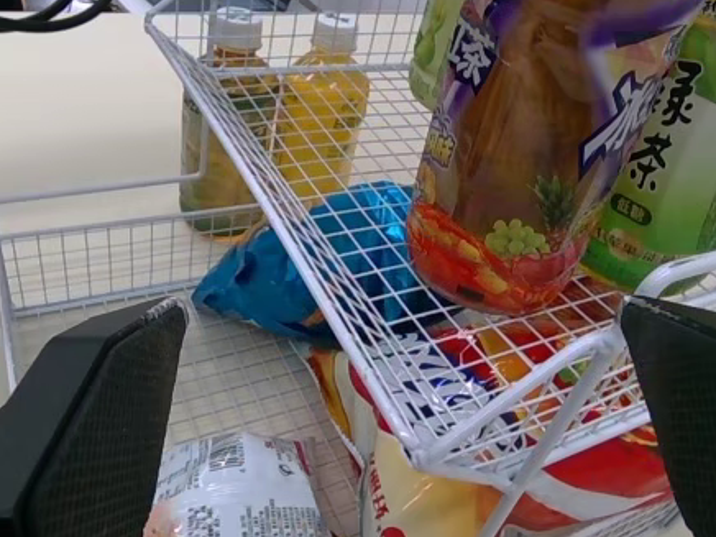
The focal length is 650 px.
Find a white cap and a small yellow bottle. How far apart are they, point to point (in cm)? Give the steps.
White cap: at (334, 33), depth ≈ 39.4 cm
Small yellow bottle: at (324, 102), depth ≈ 40.2 cm
Gap in the image plane ≈ 4.1 cm
Depth gap = 40.2 - 39.4 = 0.8 cm
Straight-line distance = √(gap in the image plane² + depth gap²) = √(4.1² + 0.8²) = 4.2 cm
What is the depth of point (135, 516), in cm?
7.9
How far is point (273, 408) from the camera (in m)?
0.347
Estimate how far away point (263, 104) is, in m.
0.393
